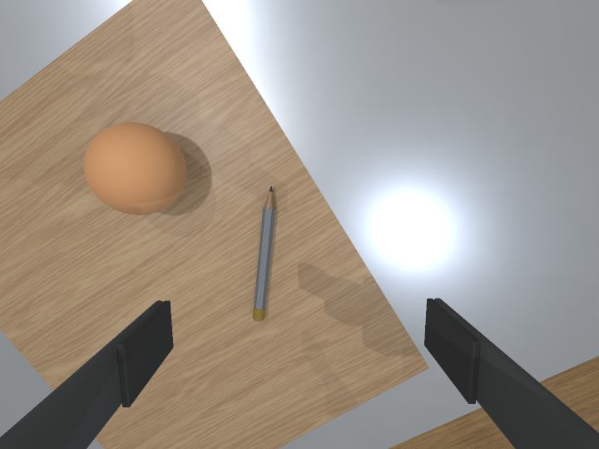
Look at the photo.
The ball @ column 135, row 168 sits 19.9 cm from the camera.
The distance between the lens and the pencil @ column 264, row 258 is 26.5 cm.
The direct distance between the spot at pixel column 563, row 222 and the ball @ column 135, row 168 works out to 34.2 cm.
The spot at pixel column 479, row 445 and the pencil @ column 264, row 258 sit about 137.3 cm from each other.
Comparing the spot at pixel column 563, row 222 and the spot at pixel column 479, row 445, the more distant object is the spot at pixel column 479, row 445.
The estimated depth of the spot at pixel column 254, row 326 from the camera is 28.8 cm.
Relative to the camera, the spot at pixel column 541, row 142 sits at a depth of 25.6 cm.
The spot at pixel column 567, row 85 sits 24.7 cm from the camera.
